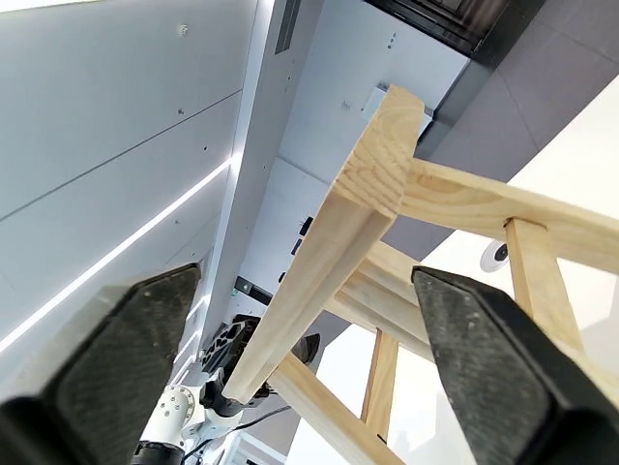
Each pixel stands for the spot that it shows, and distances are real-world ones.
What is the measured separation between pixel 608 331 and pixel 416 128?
0.249 meters

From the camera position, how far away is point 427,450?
342mm

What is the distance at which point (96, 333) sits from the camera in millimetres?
60

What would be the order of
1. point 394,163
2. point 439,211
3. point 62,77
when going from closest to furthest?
point 394,163
point 439,211
point 62,77

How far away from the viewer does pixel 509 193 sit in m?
0.136

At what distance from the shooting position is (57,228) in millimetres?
1547

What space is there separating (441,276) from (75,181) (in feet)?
6.272

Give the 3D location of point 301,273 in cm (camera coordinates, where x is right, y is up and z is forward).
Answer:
(-0.3, -0.8, 10.8)

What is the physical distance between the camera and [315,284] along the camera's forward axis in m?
0.110

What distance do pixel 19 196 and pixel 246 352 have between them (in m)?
1.671

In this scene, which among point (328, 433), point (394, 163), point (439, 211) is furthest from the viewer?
point (328, 433)

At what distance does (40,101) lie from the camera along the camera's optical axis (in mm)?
1169

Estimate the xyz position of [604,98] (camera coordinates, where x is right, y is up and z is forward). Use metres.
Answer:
(0.332, 0.170, 0.320)

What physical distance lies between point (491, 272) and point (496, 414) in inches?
14.68

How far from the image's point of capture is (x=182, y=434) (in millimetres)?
373

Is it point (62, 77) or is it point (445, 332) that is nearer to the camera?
point (445, 332)

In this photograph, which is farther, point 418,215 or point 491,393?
point 418,215

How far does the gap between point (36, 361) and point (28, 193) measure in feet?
5.779

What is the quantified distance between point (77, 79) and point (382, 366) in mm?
1689

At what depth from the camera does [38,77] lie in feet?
3.713

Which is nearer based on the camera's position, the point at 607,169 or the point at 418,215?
the point at 418,215

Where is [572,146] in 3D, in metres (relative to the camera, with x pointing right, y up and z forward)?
(0.305, 0.120, 0.337)

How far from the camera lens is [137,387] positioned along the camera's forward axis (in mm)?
70
